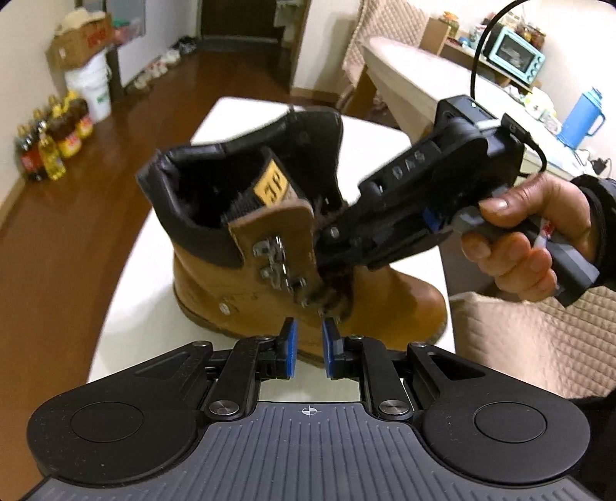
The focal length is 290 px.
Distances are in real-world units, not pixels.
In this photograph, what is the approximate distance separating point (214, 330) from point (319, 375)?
0.354 ft

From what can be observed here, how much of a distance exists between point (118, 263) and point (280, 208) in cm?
121.5

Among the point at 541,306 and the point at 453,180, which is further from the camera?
the point at 541,306

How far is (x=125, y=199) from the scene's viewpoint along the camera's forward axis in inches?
48.18

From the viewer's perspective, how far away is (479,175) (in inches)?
5.69

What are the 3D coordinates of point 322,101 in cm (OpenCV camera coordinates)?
(12.5, -115.5, 197.3)

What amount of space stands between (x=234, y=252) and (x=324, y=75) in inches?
84.69

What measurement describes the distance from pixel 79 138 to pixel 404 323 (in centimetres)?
203.3

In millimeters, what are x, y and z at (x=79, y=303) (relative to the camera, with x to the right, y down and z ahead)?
(-938, 203, 915)

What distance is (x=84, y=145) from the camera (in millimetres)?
1381

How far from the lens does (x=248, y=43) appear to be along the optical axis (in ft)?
9.016

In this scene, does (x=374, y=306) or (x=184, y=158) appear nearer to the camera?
(x=184, y=158)

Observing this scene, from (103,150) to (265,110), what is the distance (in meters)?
1.515

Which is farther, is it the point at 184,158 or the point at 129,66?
the point at 129,66

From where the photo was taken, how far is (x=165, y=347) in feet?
0.791

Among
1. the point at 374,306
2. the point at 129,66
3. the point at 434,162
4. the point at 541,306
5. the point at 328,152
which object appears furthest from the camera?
the point at 129,66

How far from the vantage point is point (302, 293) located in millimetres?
173

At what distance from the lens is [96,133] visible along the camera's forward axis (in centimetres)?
144.9

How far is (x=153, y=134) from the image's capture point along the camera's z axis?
1.519 metres

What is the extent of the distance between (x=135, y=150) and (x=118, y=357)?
1617 millimetres

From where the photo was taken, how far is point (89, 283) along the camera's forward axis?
97.0cm

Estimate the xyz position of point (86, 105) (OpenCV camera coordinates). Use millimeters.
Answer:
(-1433, -978, 1288)

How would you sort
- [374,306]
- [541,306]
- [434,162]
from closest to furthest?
[434,162] → [374,306] → [541,306]
